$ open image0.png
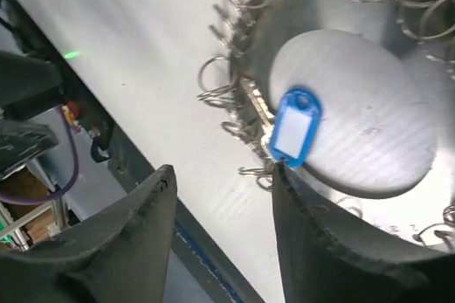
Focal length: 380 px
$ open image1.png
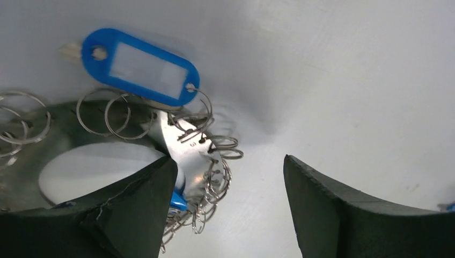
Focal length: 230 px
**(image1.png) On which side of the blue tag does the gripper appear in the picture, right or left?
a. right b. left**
a

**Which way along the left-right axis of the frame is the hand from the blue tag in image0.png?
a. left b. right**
a

